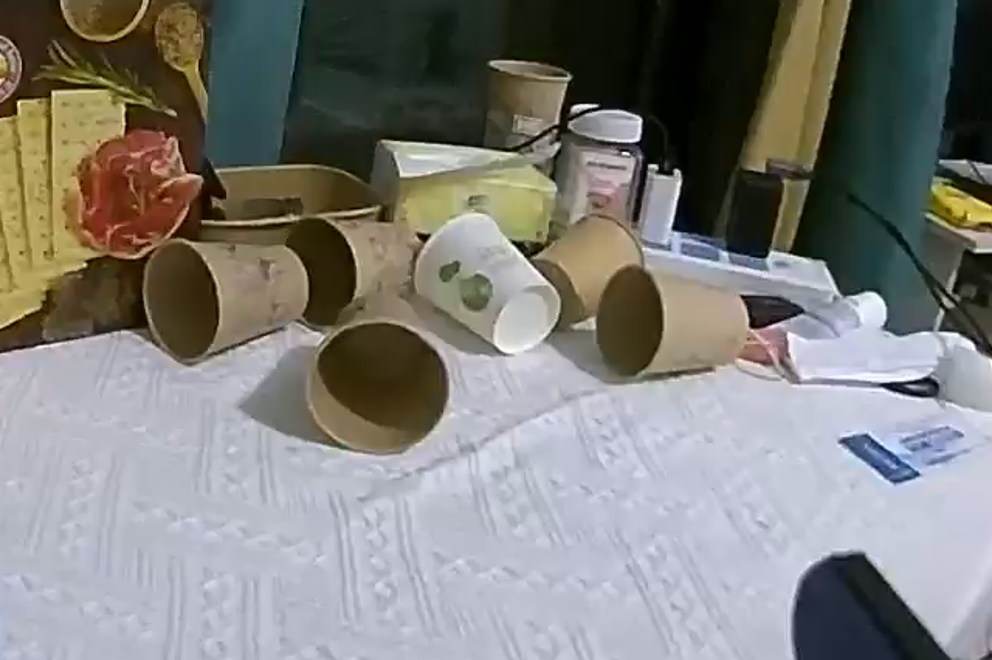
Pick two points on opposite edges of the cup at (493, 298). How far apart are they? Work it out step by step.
Real size ≈ 10.2 cm
Opposite edges: (434, 233), (535, 345)
Apparent size = √((535 - 434)² + (345 - 233)²) = 151 px
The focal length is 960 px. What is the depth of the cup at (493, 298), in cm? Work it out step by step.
Depth = focal length × real size / apparent size = 960 × 10.2 / 151 = 64.8 cm
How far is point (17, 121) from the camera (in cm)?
50.6
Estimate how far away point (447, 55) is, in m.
1.544
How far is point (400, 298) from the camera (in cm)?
68.0
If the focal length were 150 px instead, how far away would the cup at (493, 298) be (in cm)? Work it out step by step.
Depth = focal length × real size / apparent size = 150 × 10.2 / 151 = 10.1 cm
